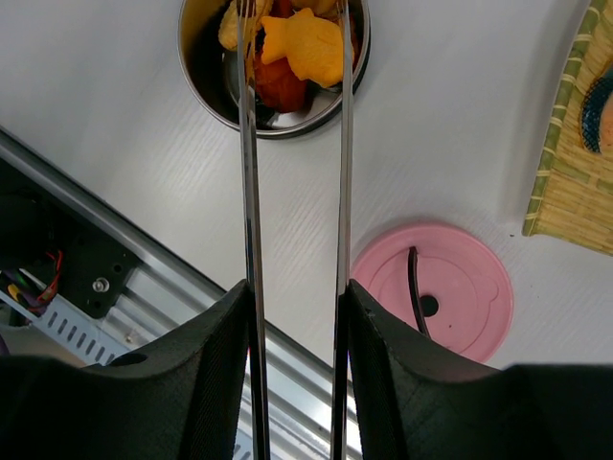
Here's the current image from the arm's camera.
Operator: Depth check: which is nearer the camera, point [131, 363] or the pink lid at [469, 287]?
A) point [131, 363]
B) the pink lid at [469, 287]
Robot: A
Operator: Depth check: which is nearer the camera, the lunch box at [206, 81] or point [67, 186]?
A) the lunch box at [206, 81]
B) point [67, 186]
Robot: A
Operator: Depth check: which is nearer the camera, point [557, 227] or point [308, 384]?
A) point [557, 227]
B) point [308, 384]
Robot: A
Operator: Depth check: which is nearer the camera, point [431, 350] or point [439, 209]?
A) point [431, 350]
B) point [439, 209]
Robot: A
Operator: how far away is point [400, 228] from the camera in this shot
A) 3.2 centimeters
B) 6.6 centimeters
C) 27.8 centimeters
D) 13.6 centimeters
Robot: C
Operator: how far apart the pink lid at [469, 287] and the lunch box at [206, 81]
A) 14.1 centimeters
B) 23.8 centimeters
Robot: B
